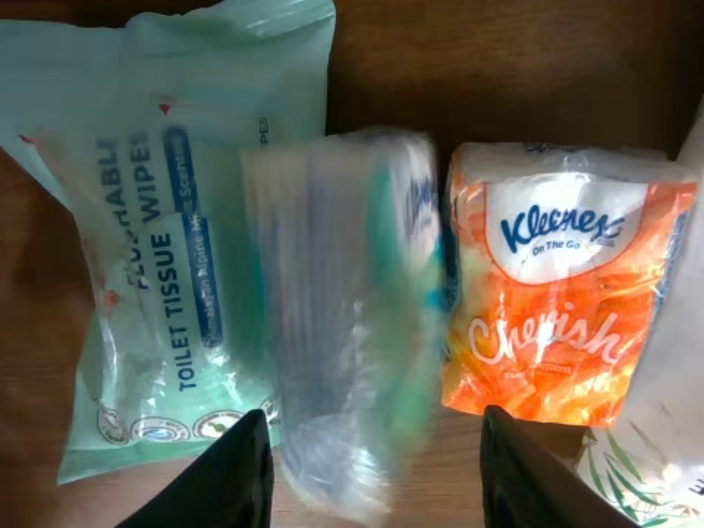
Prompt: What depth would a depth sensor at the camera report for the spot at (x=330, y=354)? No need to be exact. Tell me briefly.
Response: Depth: 0.10 metres.

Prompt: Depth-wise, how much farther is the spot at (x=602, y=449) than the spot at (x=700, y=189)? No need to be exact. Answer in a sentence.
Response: The gap is 0.04 metres.

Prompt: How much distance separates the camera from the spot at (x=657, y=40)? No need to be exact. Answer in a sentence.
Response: It's about 0.10 metres away.

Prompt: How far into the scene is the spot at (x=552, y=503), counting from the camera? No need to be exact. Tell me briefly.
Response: About 0.06 metres from the camera.

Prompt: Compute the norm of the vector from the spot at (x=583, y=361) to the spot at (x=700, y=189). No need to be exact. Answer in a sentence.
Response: It's about 0.05 metres.

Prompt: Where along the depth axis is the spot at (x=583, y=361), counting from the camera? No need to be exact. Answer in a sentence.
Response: The depth is 0.11 metres.

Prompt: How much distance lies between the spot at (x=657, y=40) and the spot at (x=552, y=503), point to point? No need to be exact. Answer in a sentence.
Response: I'd say 0.10 metres.

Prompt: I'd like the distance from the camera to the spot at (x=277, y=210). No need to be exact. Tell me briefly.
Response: Somewhere near 0.09 metres.

